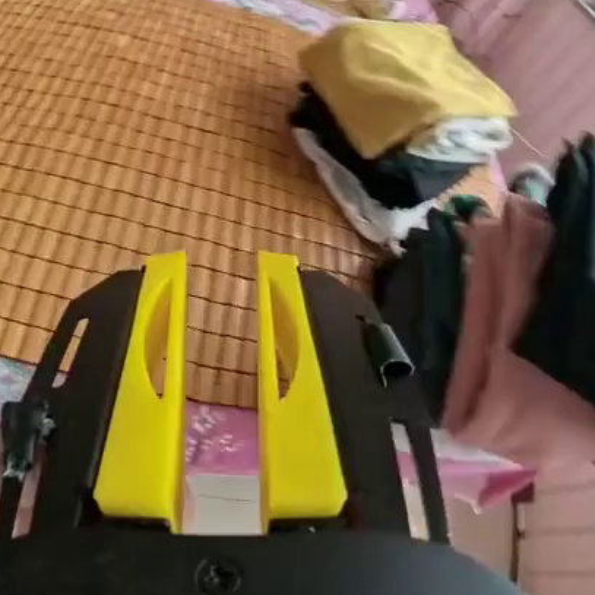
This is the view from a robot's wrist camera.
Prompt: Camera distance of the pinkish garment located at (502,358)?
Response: roughly 37.3 cm

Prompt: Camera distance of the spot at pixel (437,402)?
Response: roughly 46.6 cm

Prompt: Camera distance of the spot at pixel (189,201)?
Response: roughly 55.1 cm

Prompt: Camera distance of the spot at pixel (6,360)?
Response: roughly 37.5 cm

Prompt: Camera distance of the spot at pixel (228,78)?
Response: roughly 69.6 cm

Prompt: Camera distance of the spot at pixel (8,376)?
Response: roughly 37.4 cm

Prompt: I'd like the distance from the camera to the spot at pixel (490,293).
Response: roughly 40.7 cm

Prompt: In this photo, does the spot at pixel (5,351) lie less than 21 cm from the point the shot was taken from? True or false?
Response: false

